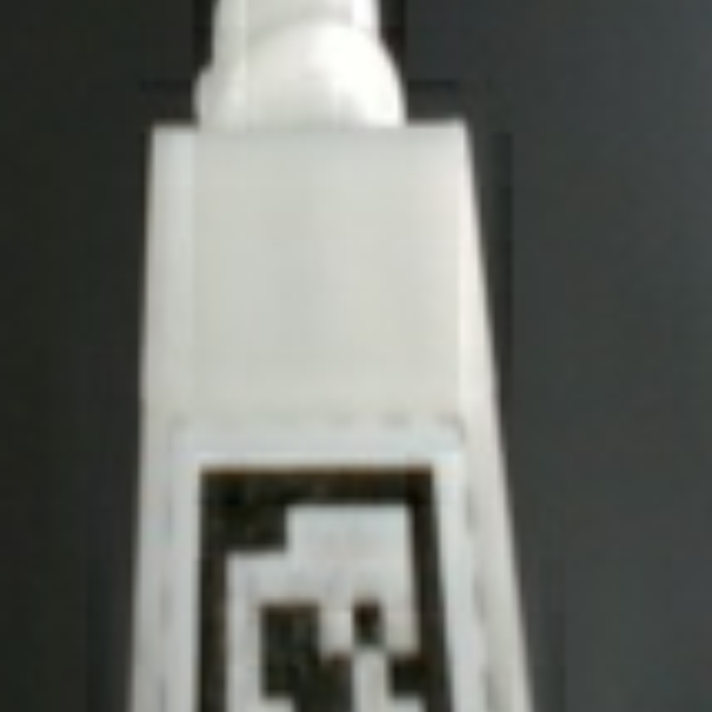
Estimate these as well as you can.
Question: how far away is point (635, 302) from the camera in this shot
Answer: About 20.5 cm from the camera.

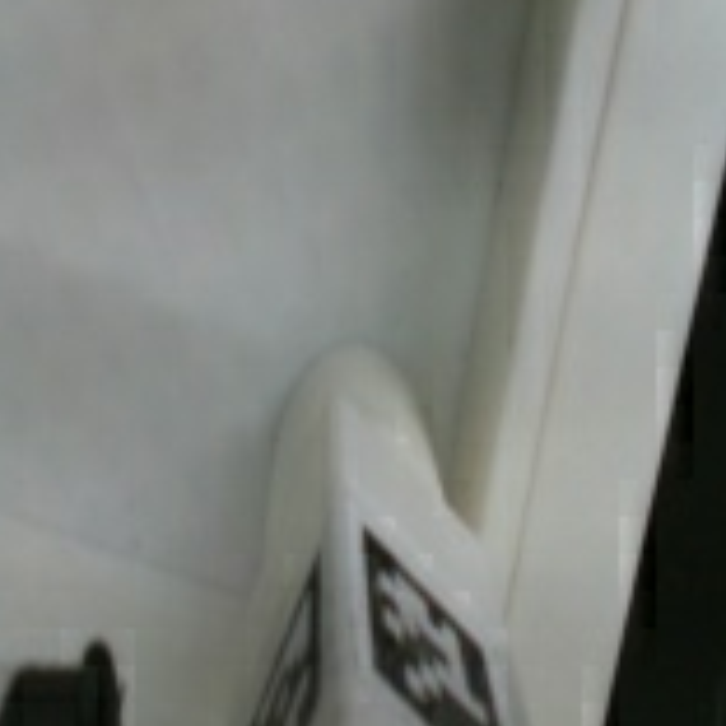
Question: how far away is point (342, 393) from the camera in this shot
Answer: About 13.6 cm from the camera.

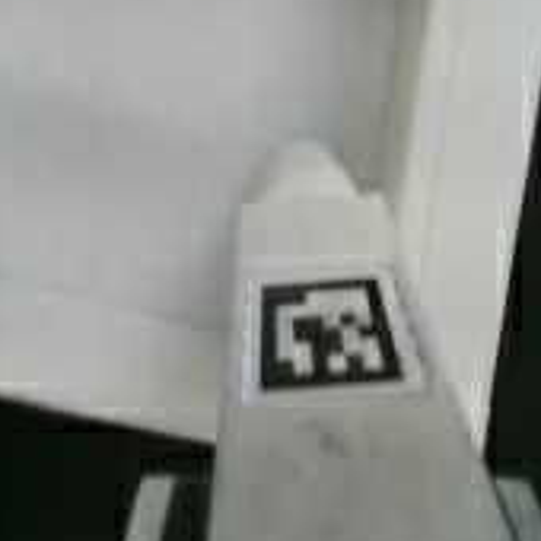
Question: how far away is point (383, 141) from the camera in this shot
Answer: About 13.7 cm from the camera.

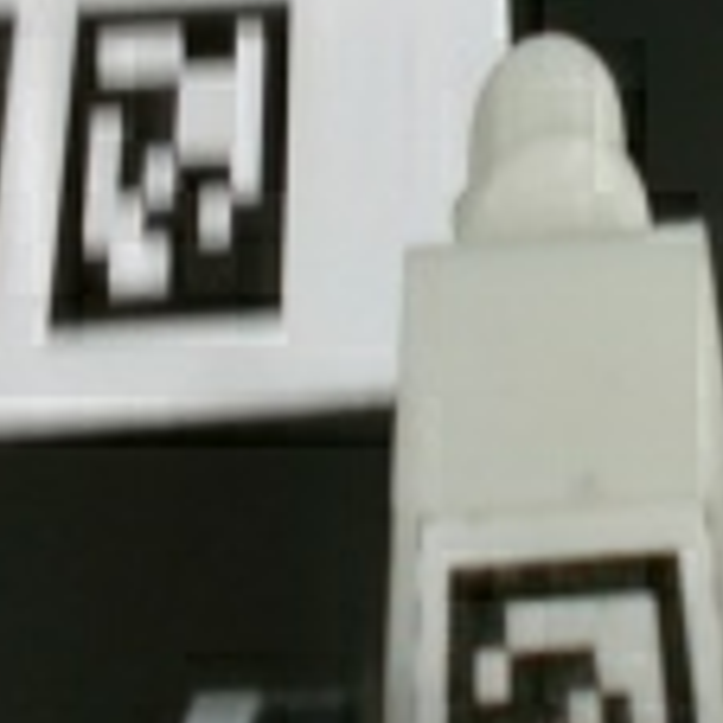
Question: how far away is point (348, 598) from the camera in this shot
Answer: About 20.2 cm from the camera.

